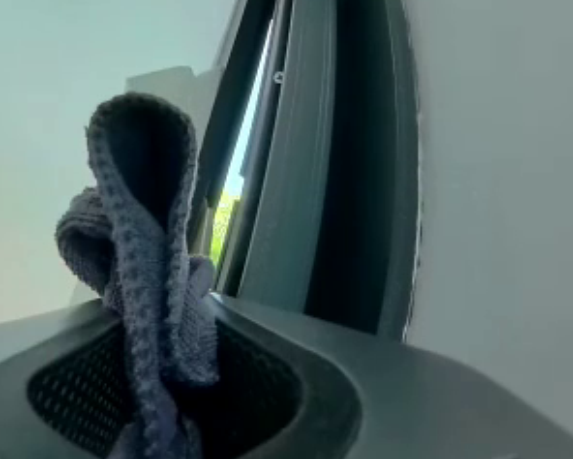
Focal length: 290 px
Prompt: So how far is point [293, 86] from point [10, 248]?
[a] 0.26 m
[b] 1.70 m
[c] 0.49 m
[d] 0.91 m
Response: a

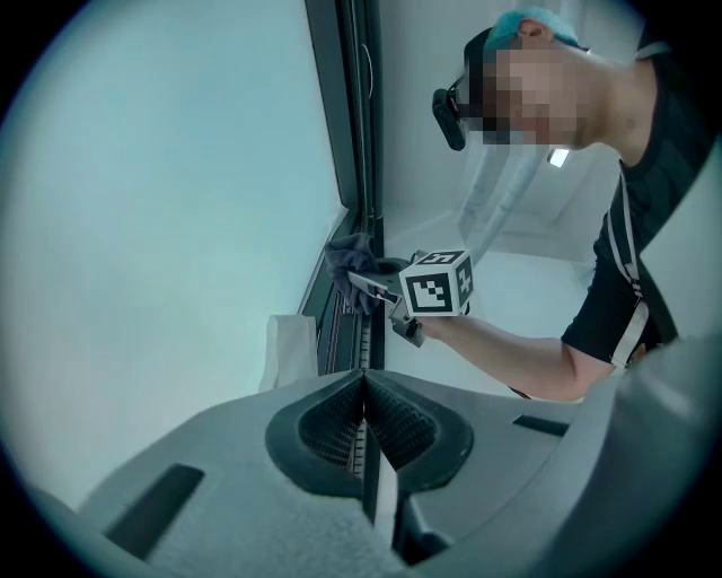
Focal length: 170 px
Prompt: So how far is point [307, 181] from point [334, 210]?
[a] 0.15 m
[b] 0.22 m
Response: a

